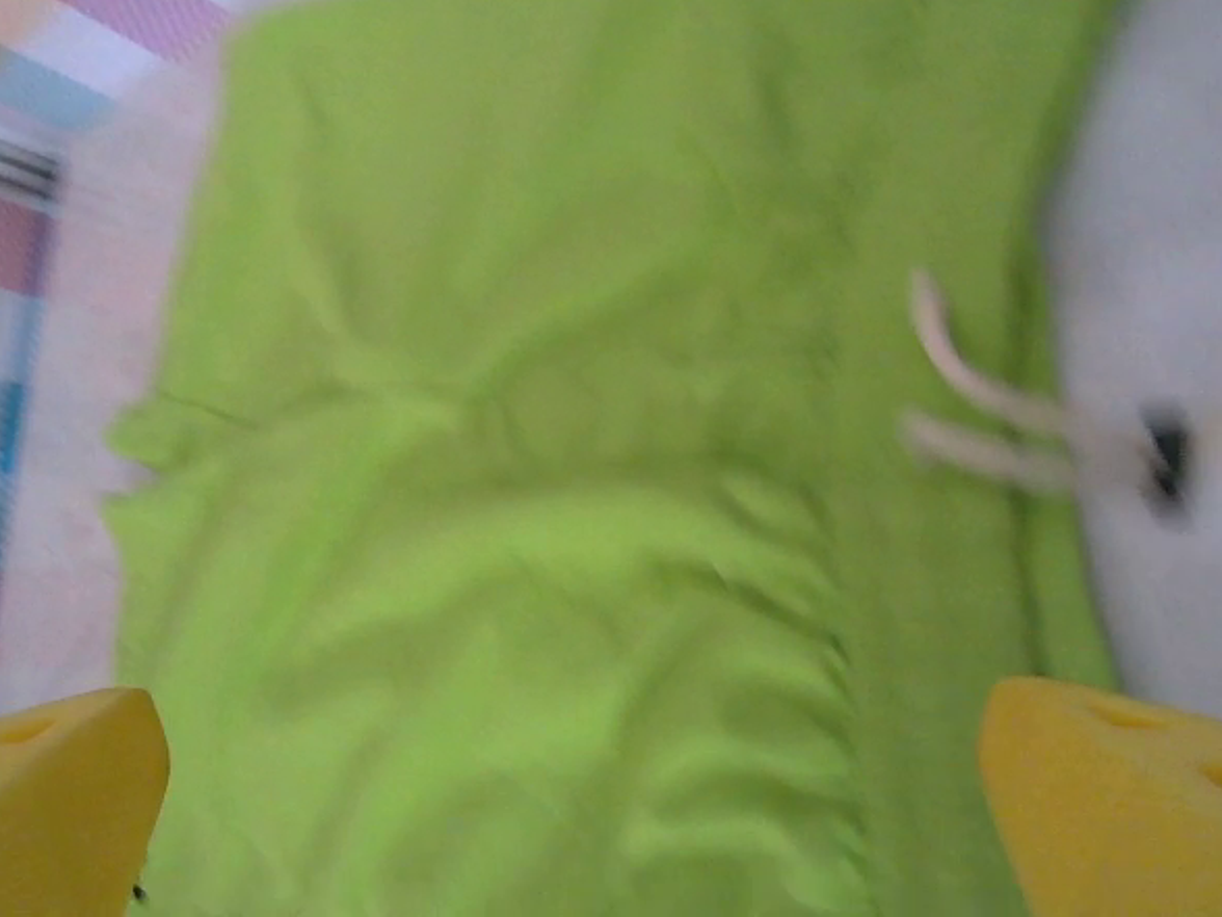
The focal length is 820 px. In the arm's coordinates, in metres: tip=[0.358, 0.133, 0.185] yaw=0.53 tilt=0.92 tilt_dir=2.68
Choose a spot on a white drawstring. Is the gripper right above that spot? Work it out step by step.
White drawstring: at (1100, 454)
Where the gripper would land: (915, 680)
Offset right in the picture ≈ 0.049 m
Offset up in the picture ≈ 0.057 m
Picture right, in the arm's axes = (cos(yaw), sin(yaw)) = (cos(0.53), sin(0.53)) = (0.863, 0.506)
Picture up, in the arm's axes = (-sin(yaw), cos(yaw)) = (-0.506, 0.863)
Move = offset right × picture right + offset up × picture up = 0.049 × (0.863, 0.506) + 0.057 × (-0.506, 0.863) = (0.013, 0.074) m
Goal = tip + move = (0.358, 0.133) + (0.013, 0.074) = (0.371, 0.207) m
Length of the move = √(0.013² + 0.074²) = 0.075 m
Lined up (within 0.02 m)? 0.075 ≥ 0.02, so no
